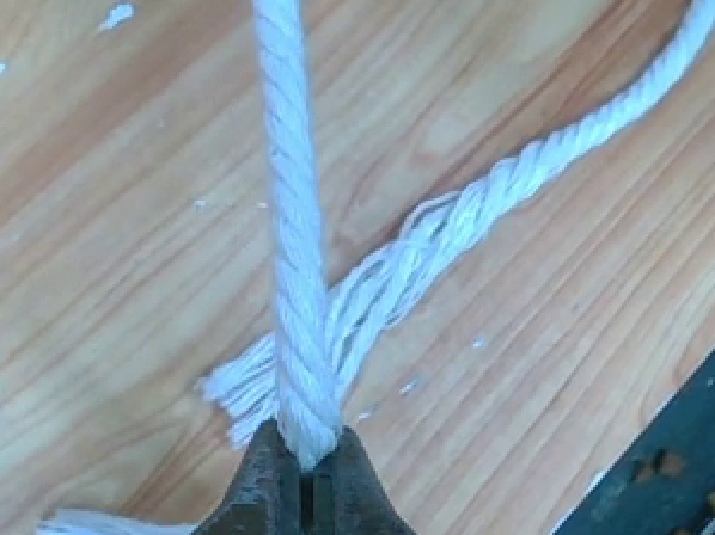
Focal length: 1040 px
Operator: Say which is nearer to the lens: pixel (352, 512) or pixel (367, 357).
1: pixel (352, 512)
2: pixel (367, 357)
Robot: 1: pixel (352, 512)
Operator: In this picture, how far from the camera is pixel (39, 302)?
1: 197 mm
2: 95 mm
Robot: 1: 197 mm
Operator: Estimate the distance between the camera and pixel (170, 106).
1: 349 mm
2: 589 mm
3: 206 mm
Robot: 3: 206 mm
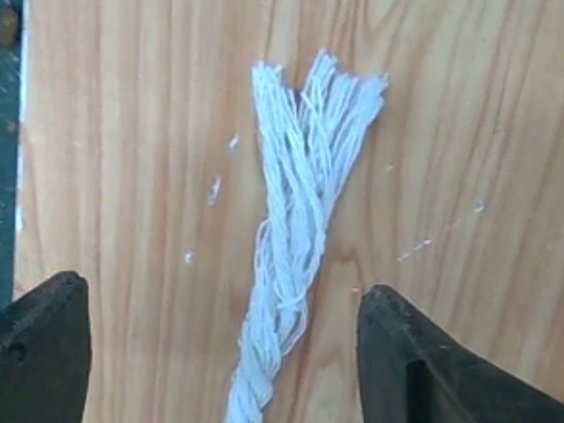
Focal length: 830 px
Operator: In this picture, how far from the camera is pixel (128, 74)?
1: 348 mm
2: 1429 mm
3: 172 mm
4: 705 mm
Robot: 3: 172 mm
Operator: Estimate the distance between the camera and pixel (8, 318).
1: 40 mm
2: 121 mm
3: 210 mm
4: 70 mm
Robot: 2: 121 mm
